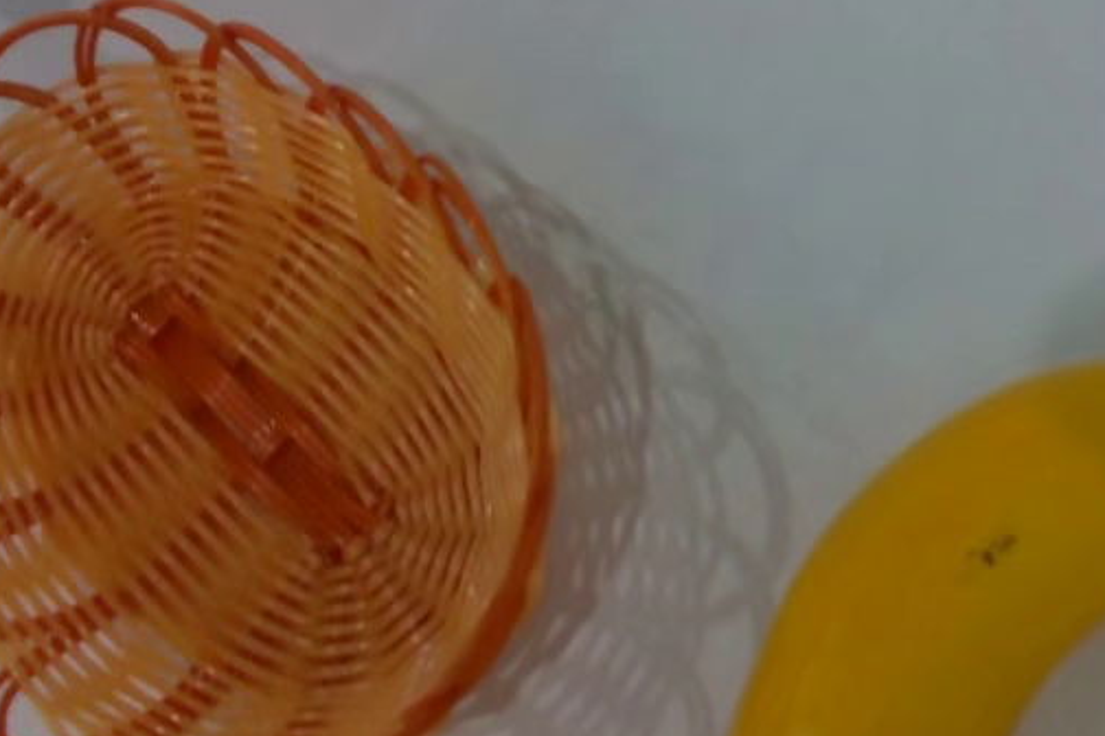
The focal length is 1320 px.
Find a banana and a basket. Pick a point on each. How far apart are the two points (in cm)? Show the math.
Banana: pixel (1071, 491), depth: about 19.0 cm
Basket: pixel (209, 377), depth: about 27.8 cm
Gap in the image plane: about 14.5 cm
Depth gap = 27.8 - 19.0 = 8.8 cm
Total distance = sqrt(gap in the image plane^2 + depth gap^2) = sqrt(14.5^2 + 8.8^2) = 17.0 cm
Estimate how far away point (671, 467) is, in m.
0.242
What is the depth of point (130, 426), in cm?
27.8
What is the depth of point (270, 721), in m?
0.231
